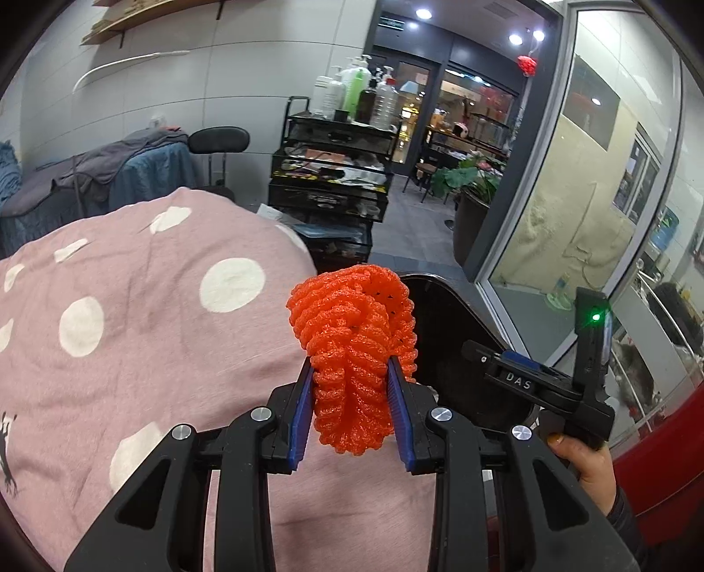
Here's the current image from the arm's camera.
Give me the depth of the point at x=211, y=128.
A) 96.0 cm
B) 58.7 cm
A)
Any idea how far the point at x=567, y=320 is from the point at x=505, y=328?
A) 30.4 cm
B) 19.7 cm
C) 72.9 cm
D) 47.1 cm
C)
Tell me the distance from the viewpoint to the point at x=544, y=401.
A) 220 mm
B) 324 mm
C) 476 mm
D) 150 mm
D)
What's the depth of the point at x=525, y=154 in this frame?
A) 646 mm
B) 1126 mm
B)
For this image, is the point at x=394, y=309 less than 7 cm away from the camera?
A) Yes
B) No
B)
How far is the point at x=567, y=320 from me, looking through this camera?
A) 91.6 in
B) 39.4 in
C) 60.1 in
C)
